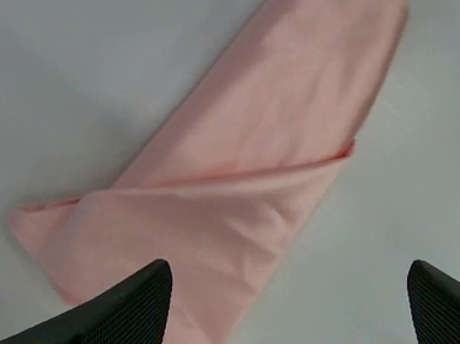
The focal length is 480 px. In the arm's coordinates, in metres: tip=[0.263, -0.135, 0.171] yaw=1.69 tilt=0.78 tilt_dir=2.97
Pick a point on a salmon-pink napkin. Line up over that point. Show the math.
Salmon-pink napkin: pixel (225, 186)
Where the gripper would land: (227, 215)
Error right in the picture ≈ -0.001 m
Error up in the picture ≈ 0.016 m
Picture right, in the arm's axes = (cos(yaw), sin(yaw)) = (cos(1.69), sin(1.69)) = (-0.119, 0.993)
Picture up, in the arm's axes = (-sin(yaw), cos(yaw)) = (-0.993, -0.119)
Move = error right × picture right + error up × picture up = -0.001 × (-0.119, 0.993) + 0.016 × (-0.993, -0.119) = (-0.016, -0.003) m
Target = tip + move = (0.263, -0.135) + (-0.016, -0.003) = (0.247, -0.138) m
Distance to move = √((-0.016)² + (-0.003)²) = 0.016 m
Lined up before moving (within 0.02 m)? 0.016 < 0.02, so yes
